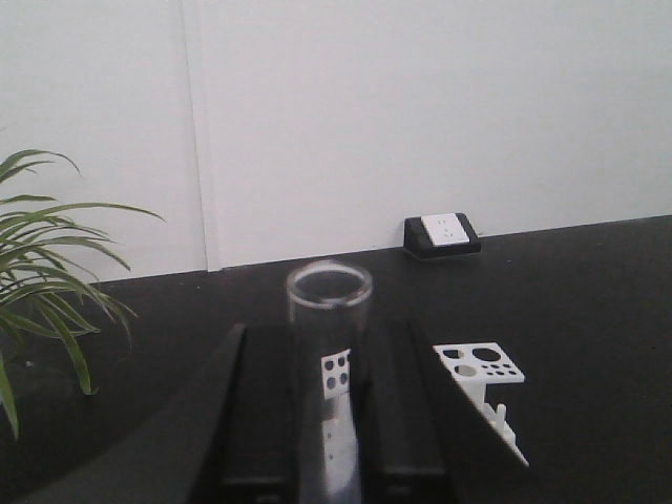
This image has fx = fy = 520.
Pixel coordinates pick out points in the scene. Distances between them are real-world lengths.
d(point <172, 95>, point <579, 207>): 1009 millimetres
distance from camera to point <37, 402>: 657 millimetres
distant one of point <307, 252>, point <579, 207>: Point <579, 207>
